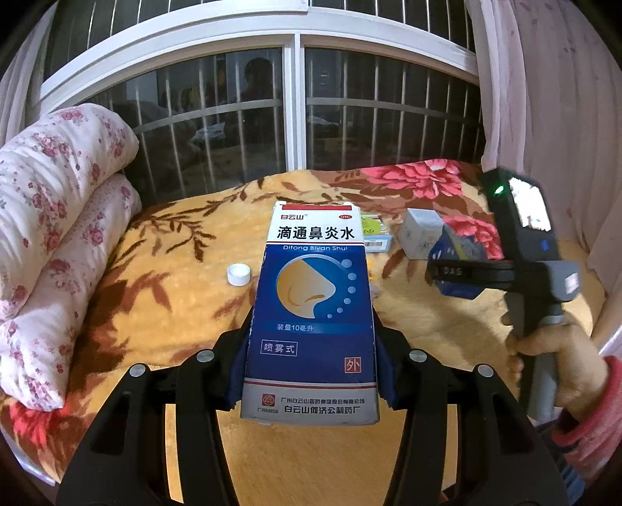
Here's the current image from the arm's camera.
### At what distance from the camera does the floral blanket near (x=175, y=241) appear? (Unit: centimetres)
39.1cm

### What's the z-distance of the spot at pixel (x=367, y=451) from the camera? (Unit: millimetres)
139mm

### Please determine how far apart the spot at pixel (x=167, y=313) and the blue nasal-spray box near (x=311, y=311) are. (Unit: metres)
0.270m

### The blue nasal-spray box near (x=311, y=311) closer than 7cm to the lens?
no

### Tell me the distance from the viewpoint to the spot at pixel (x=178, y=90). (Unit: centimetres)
49.8cm

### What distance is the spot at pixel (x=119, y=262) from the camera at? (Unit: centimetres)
33.5cm

